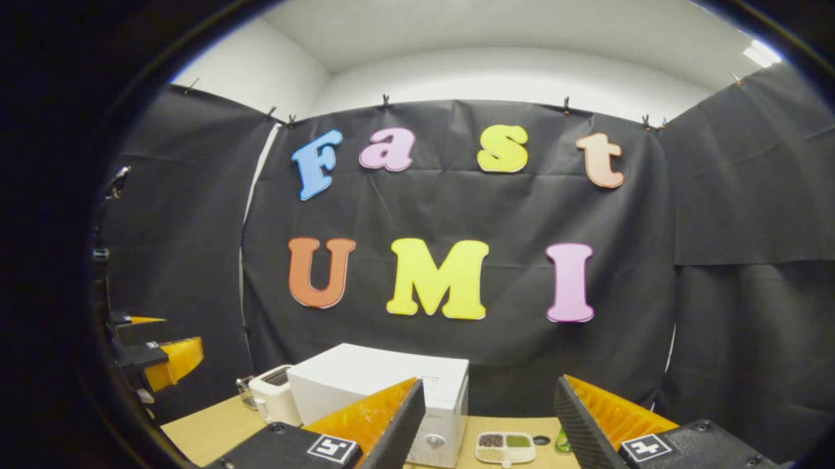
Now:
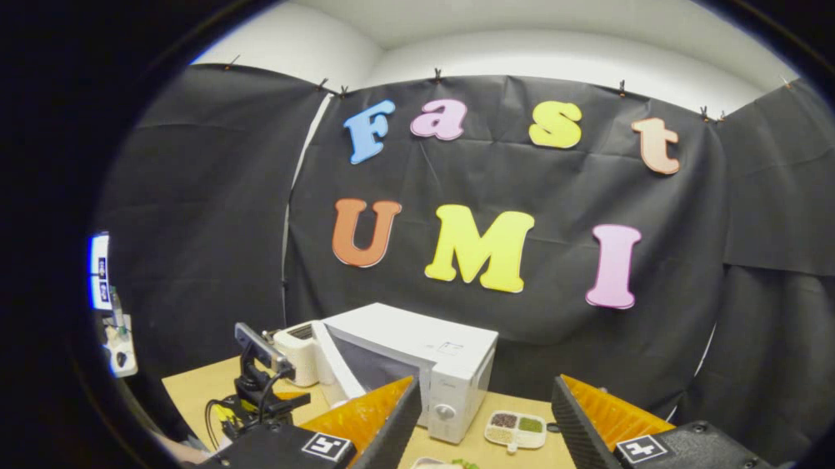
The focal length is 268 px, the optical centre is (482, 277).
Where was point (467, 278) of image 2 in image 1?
[429, 310]
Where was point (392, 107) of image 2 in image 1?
[339, 137]
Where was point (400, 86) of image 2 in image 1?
[347, 114]
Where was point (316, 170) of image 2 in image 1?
[266, 208]
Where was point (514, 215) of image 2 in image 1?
[469, 244]
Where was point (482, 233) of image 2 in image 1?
[438, 265]
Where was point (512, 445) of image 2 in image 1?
[505, 462]
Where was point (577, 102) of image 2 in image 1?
[523, 123]
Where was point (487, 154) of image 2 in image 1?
[438, 184]
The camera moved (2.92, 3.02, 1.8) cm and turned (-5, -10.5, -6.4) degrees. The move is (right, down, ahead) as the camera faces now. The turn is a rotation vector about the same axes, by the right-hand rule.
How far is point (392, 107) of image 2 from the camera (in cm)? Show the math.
Same point in image 1: (339, 137)
Lens distortion: too large to triangulate
Estimated depth ~ 92.9 cm
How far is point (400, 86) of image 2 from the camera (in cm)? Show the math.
Same point in image 1: (347, 114)
Lens distortion: too large to triangulate
Estimated depth ~ 91.4 cm
